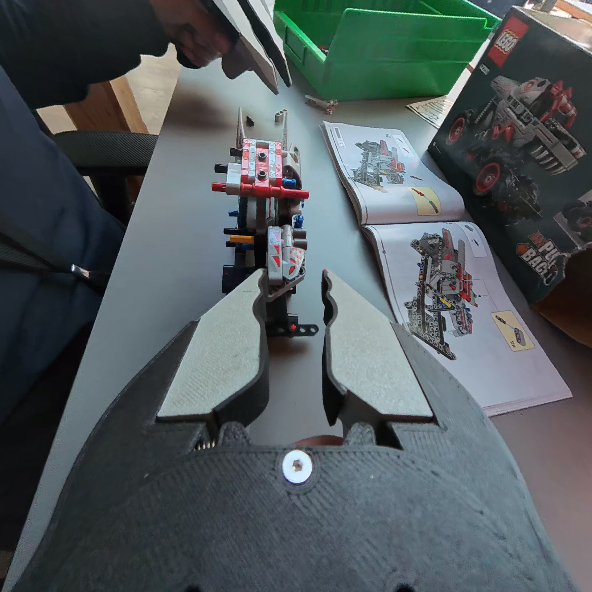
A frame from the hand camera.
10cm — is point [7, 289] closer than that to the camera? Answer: no
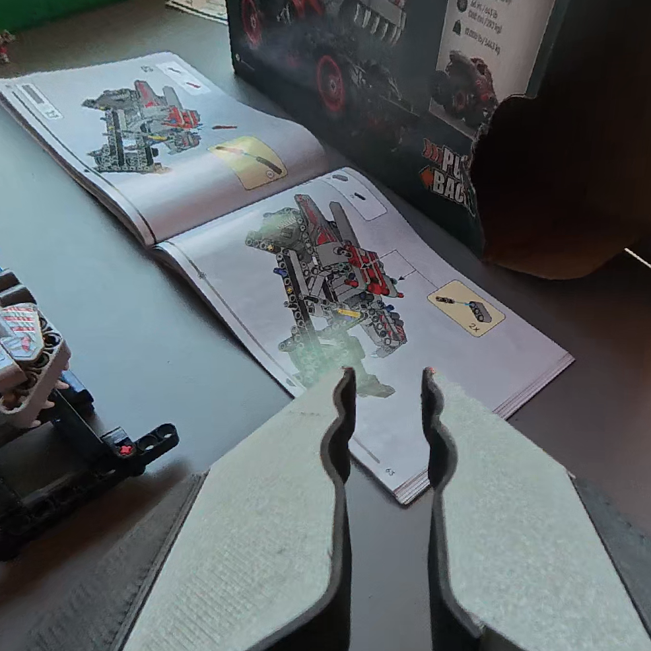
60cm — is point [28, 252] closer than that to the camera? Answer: yes
